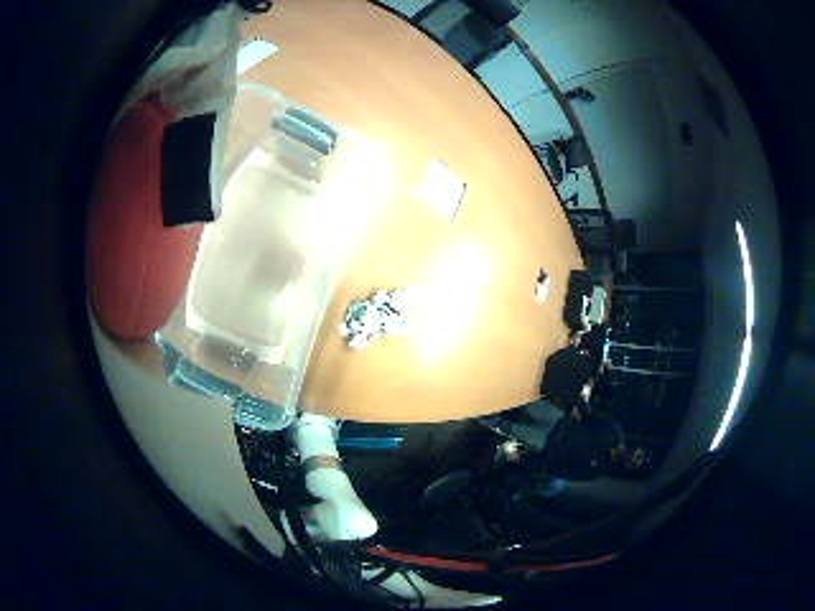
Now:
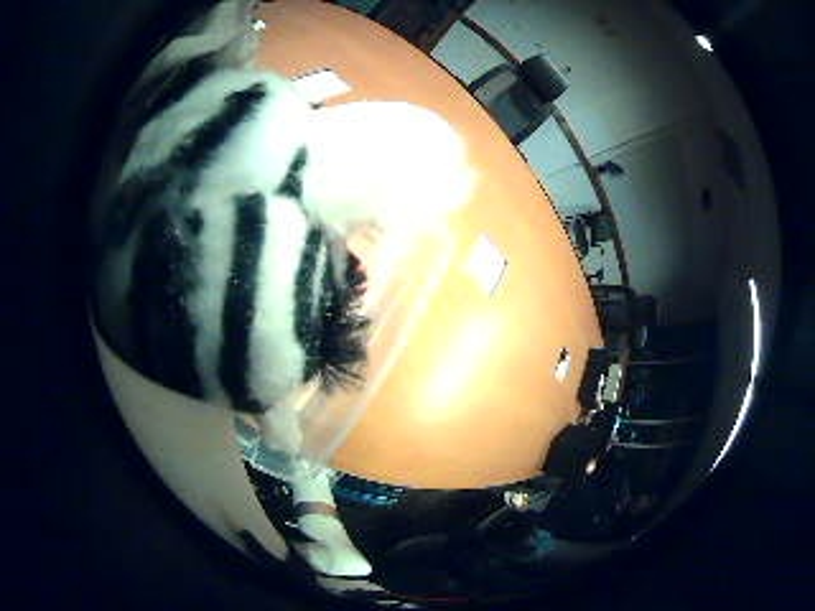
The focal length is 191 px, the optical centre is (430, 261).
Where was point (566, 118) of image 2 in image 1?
[530, 45]
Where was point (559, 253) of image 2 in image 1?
[525, 174]
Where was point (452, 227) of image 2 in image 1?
[399, 155]
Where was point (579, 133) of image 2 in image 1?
[544, 59]
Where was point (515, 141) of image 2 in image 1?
[471, 65]
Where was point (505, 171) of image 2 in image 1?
[457, 95]
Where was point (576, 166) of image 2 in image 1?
[544, 92]
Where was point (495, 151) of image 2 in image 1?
[446, 79]
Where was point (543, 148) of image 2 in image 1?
[505, 74]
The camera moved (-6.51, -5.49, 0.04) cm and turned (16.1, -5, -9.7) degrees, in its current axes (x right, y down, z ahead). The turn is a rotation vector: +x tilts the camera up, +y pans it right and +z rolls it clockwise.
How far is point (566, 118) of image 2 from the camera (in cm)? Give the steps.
Match in image 1: (530, 45)
Lens distortion: too large to triangulate
Depth ≈ 155.4 cm
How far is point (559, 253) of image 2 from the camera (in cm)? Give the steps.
Match in image 1: (525, 174)
Lens distortion: too large to triangulate
Depth ≈ 91.6 cm
